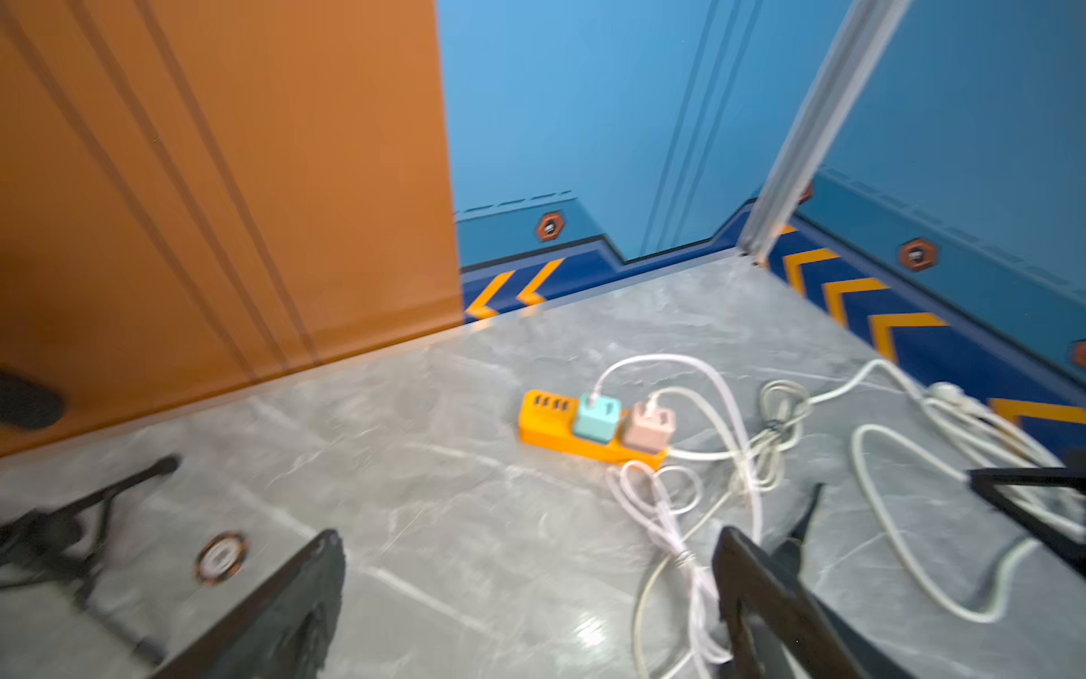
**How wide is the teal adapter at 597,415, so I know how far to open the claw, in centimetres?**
4.1 cm

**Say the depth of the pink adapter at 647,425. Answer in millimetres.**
362 mm

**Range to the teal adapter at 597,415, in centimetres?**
37.1 cm

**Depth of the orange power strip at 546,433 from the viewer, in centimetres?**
40.7 cm

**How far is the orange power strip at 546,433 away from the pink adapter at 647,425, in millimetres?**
106 mm

